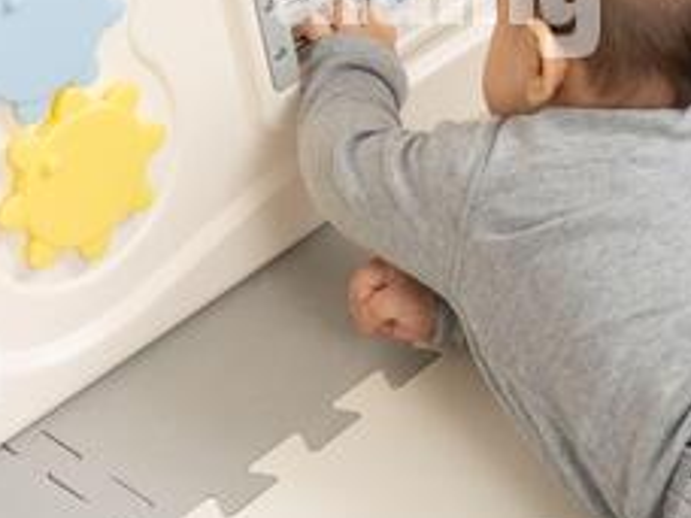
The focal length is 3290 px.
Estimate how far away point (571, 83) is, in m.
1.833
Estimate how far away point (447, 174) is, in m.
1.863
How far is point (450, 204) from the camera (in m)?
1.863
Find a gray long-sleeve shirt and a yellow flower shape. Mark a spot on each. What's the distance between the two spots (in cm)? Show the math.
Gray long-sleeve shirt: at (586, 262), depth: about 181.0 cm
Yellow flower shape: at (80, 174), depth: about 190.2 cm
Gap in the image plane: about 29.2 cm
Depth gap = 190.2 - 181.0 = 9.2 cm
Straight-line distance = sqrt(gap in the image plane^2 + depth gap^2) = sqrt(29.2^2 + 9.2^2) = 30.6 cm
